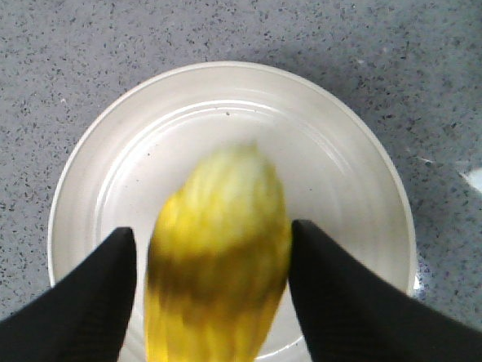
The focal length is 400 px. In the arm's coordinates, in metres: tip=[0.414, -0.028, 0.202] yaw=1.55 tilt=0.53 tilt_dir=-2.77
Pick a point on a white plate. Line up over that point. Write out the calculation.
White plate: pixel (138, 151)
Spot straight below the gripper: (212, 248)
Error right in the picture ≈ -0.066 m
Error up in the picture ≈ 0.041 m
Picture right, in the arm's axes = (cos(yaw), sin(yaw)) = (cos(1.55), sin(1.55)) = (0.021, 1.000)
Picture up, in the arm's axes = (-sin(yaw), cos(yaw)) = (-1.000, 0.021)
Move = error right × picture right + error up × picture up = -0.066 × (0.021, 1.000) + 0.041 × (-1.000, 0.021) = (-0.042, -0.065) m
Target = tip + move = (0.414, -0.028) + (-0.042, -0.065) = (0.372, -0.093) m
Distance to move = √((-0.042)² + (-0.065)²) = 0.077 m
Lined up before moving (within 0.02 m)? 0.077 ≥ 0.02, so no
